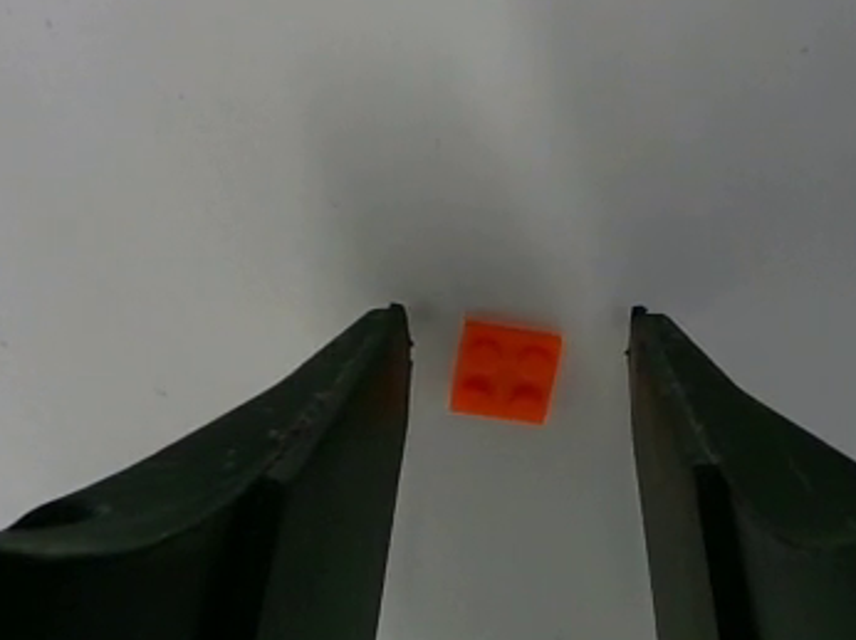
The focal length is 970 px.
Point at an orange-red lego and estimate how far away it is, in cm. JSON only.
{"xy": [505, 369], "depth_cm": 15.7}
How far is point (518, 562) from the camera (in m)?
0.176
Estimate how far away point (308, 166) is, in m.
0.143
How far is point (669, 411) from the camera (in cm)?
10.5
